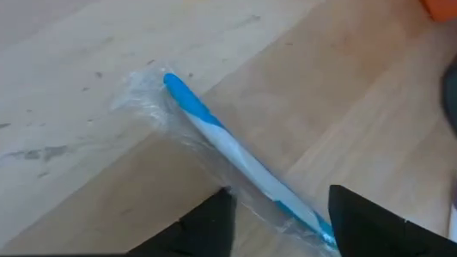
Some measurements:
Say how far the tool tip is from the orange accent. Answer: 0.142 meters.
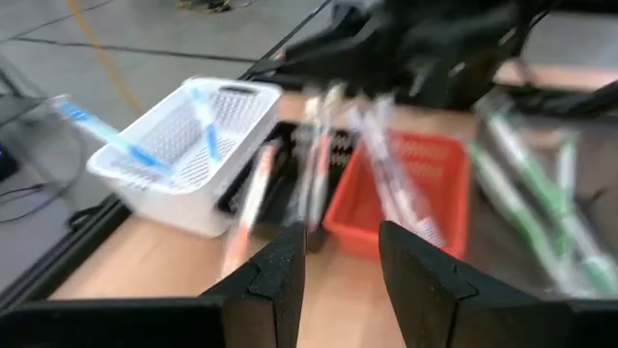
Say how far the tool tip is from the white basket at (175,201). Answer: 0.229 meters.
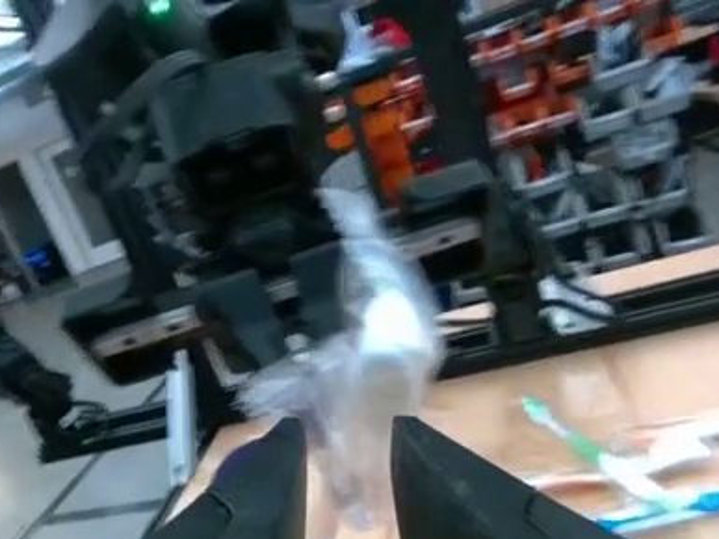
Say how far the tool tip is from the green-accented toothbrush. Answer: 0.388 meters.
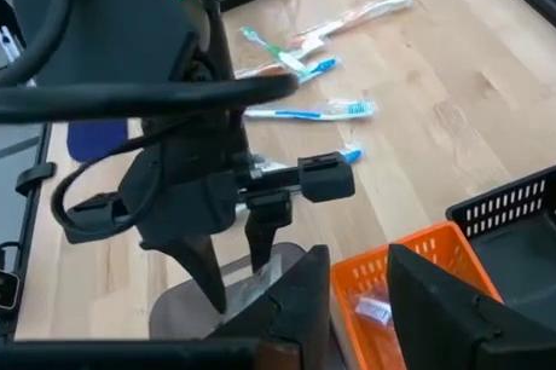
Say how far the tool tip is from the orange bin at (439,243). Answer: 0.238 meters.
